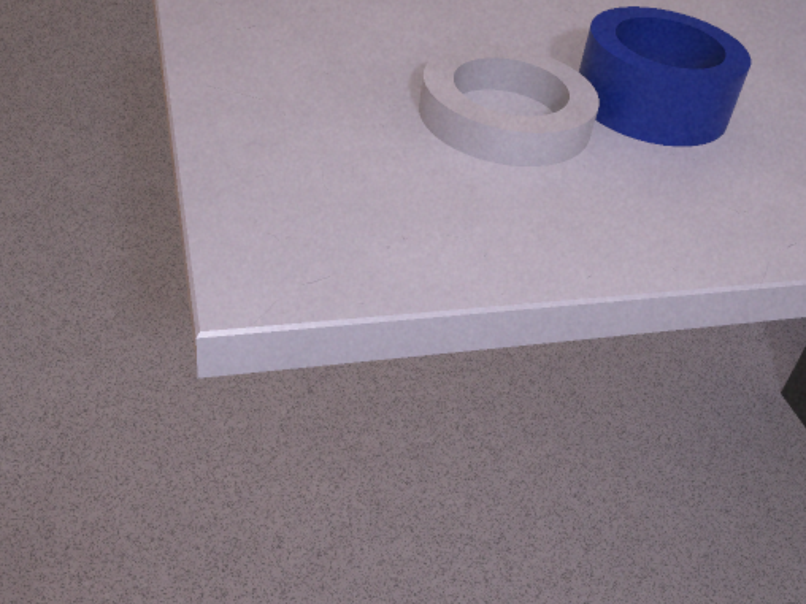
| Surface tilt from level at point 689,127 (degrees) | 90 |
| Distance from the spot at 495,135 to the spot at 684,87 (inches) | 5.1 |
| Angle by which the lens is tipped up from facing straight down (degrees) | 49 |
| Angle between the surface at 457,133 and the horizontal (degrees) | 90 |
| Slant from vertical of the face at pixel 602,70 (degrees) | 0 |
